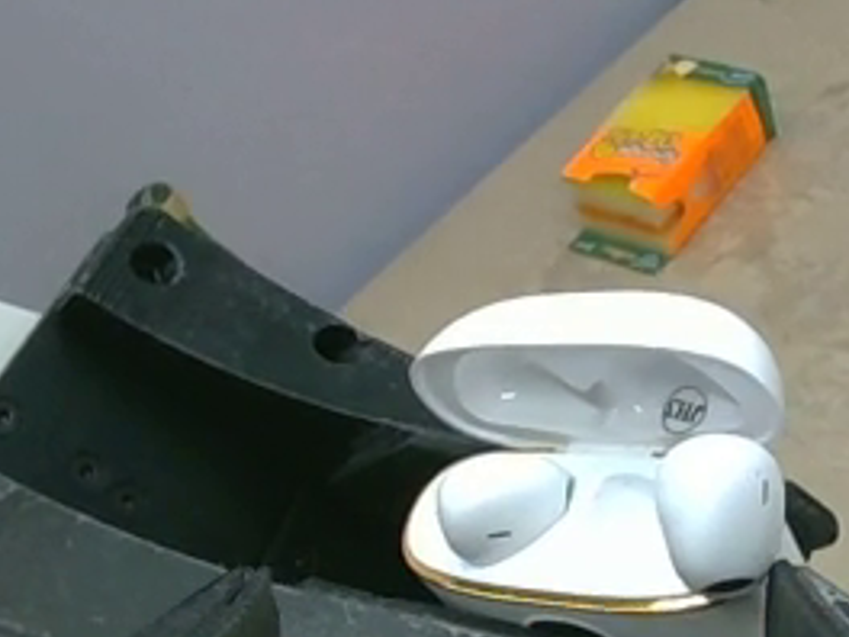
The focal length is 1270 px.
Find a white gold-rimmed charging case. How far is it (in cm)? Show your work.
Position in the image: (599, 381)
Edges: (574, 629), (608, 293)
Size in the image = √((608 − 574)² + (629 − 293)²) = 338 px
Physical size ≈ 4.3 cm
Distance from the camera = focal length × physical size ÷ size in the image = 1270 × 4.3 ÷ 338 = 16.2 cm
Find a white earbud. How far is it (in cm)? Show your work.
Position in the image: (718, 484)
Edges: (720, 435), (720, 587)
Size in the image = 587 − 435 = 152 px
Physical size ≈ 1.8 cm
Distance from the camera = focal length × physical size ÷ size in the image = 1270 × 1.8 ÷ 152 = 15.0 cm
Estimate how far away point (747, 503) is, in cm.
14.6
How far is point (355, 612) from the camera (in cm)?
17.2
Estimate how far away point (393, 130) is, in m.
0.84
